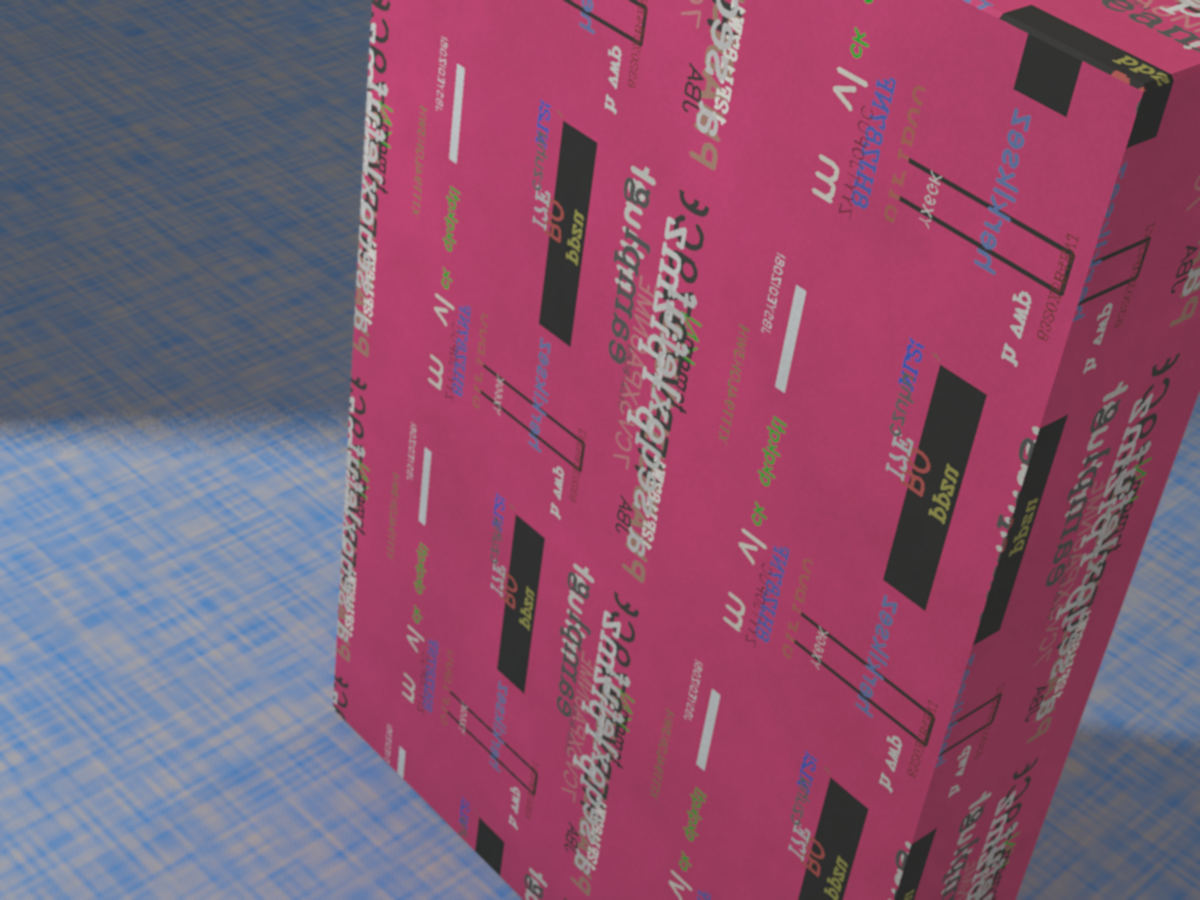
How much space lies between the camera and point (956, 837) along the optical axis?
0.414 m

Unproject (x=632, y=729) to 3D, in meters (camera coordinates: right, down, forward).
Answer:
(0.008, 0.065, 0.461)

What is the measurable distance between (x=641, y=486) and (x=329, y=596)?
21.1 cm

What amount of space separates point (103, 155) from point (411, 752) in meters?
0.370

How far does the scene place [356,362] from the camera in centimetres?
50.2

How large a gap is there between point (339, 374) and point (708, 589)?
316 millimetres

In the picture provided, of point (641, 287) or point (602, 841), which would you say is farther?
point (602, 841)

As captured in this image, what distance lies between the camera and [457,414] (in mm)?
474

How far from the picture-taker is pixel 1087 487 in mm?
365

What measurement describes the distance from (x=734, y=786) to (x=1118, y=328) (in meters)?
0.149

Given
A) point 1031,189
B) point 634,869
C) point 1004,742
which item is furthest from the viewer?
point 634,869

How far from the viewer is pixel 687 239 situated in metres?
0.391

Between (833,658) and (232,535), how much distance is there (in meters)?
0.286

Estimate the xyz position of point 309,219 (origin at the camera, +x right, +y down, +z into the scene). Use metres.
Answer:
(-0.116, -0.092, 0.795)

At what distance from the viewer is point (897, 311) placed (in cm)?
35.4

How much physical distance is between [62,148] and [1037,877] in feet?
1.621

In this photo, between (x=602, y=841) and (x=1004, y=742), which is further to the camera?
(x=602, y=841)

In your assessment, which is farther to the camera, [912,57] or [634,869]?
[634,869]

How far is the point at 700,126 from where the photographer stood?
0.378 meters

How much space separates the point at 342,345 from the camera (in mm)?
726

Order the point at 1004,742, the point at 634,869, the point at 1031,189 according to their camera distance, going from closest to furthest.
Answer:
the point at 1031,189 → the point at 1004,742 → the point at 634,869

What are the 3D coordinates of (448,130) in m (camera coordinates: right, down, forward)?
(-0.033, -0.071, 0.440)

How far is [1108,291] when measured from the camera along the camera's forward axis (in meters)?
0.329
